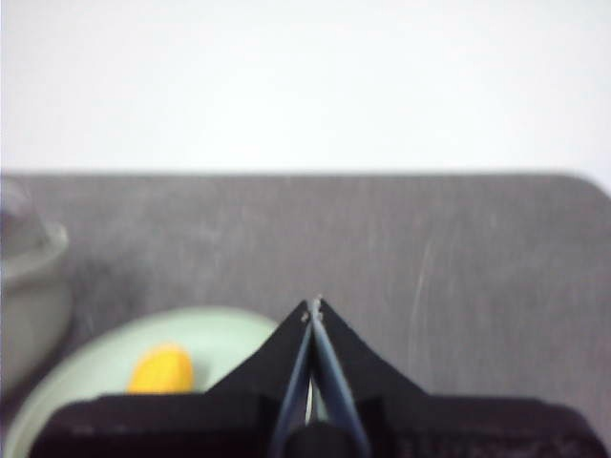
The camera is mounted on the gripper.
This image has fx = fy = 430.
Operator: How far does the camera sit from the corn seen at (x=163, y=369)?
Robot: Somewhere near 31.5 centimeters.
Operator: Please tell me the depth of the plate seen at (x=86, y=382) as seen from the camera.
Robot: Maybe 34.5 centimeters.
Operator: If I'm looking through this camera, how far away is the spot at (x=495, y=106)?
Robot: Around 73.3 centimeters.
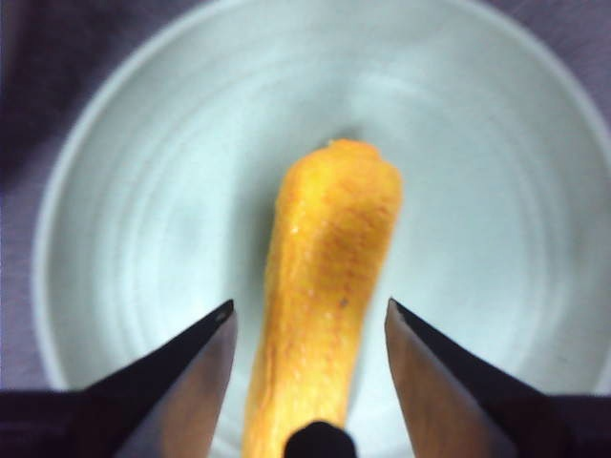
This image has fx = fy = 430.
Operator: How far does the camera sit from the corn seen at (x=328, y=285)?
Robot: Somewhere near 13.5 centimeters.
Operator: Please tell me the depth of the spot at (x=34, y=99) as seen from the camera.
Robot: Maybe 15.9 centimeters.
Operator: If I'm looking through this camera, how far away is the spot at (x=2, y=192)?
Robot: Around 16.2 centimeters.
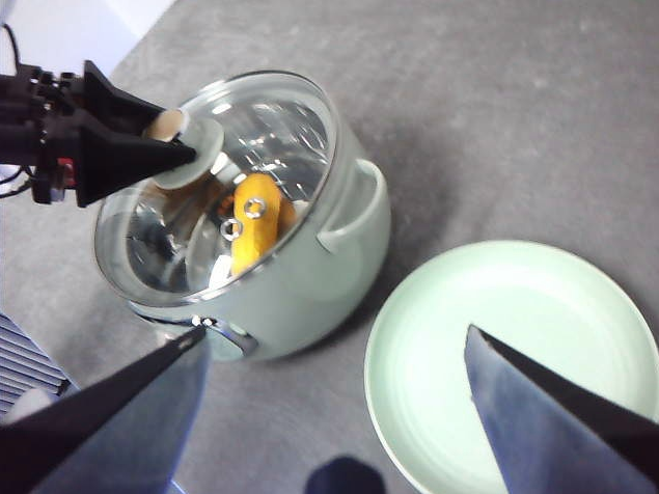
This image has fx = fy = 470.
Operator: How far does the camera sit from the yellow-orange corn seen at (x=254, y=219)?
Robot: Somewhere near 42.6 centimeters.
Operator: Please tell me the depth of the spot at (x=241, y=134) as seen from the camera.
Robot: Maybe 48.4 centimeters.
Operator: If I'm looking through this camera, how far away is the spot at (x=477, y=83)?
Robot: Around 53.0 centimeters.
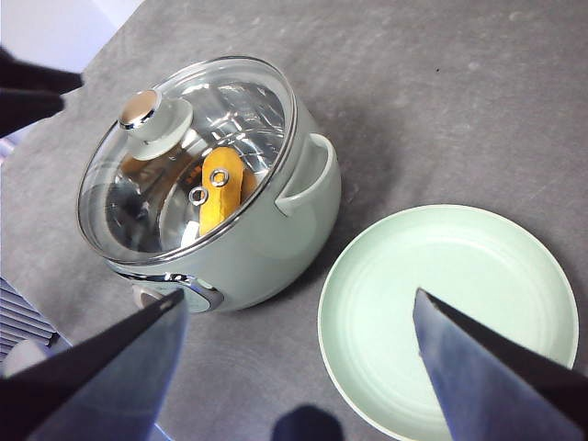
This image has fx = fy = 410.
Operator: How far does the camera sit from the spot at (x=450, y=146)?
Robot: Somewhere near 44.7 centimeters.
Operator: Please tell me the depth of the corn seen at (x=221, y=197) as seen from the camera.
Robot: Maybe 41.7 centimeters.
Operator: If I'm looking through this camera, how far away is the spot at (x=565, y=333)?
Robot: Around 30.1 centimeters.
